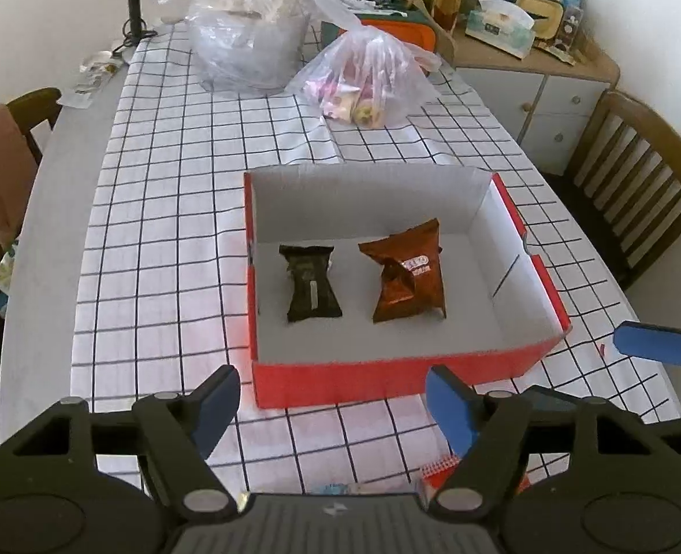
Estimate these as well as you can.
Question: Farther one, the surface at (495, 421) or the surface at (293, 388)?
Answer: The surface at (293, 388)

Question: Farther one, the surface at (190, 56) or the surface at (358, 81)?
Answer: The surface at (190, 56)

Question: Farther one, the surface at (546, 225) or the surface at (298, 376)?
Answer: The surface at (546, 225)

Question: How far apart are the red box @ (397, 379) and the surface at (298, 376) in real space, point to point (inches)?
Answer: 3.3 inches

